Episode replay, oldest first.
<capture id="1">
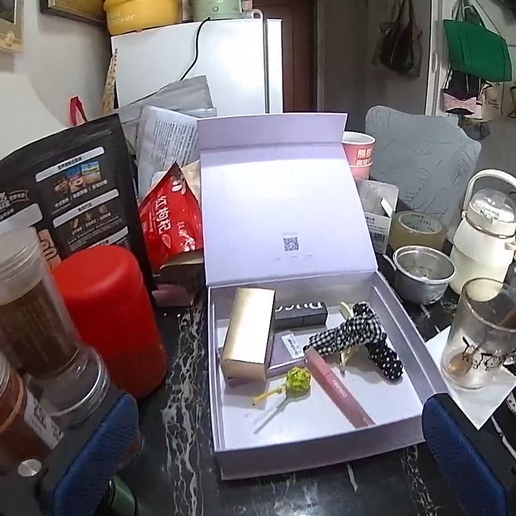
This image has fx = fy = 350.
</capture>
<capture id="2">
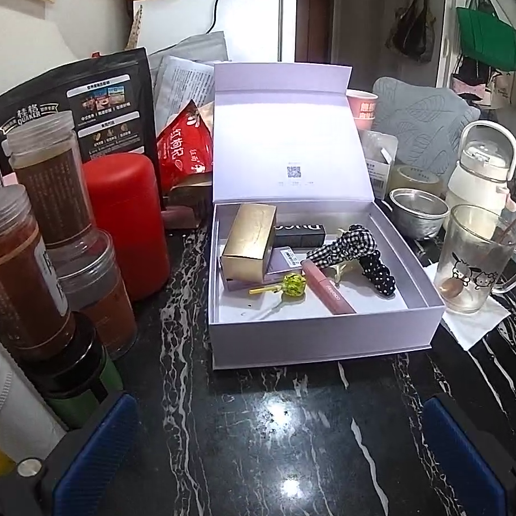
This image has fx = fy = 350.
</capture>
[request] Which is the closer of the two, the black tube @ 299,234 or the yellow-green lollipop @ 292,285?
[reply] The yellow-green lollipop.
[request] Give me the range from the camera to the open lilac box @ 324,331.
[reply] That's 11.9 inches.
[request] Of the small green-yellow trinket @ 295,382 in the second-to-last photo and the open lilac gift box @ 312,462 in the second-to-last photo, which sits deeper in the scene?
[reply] The small green-yellow trinket is the farther one.
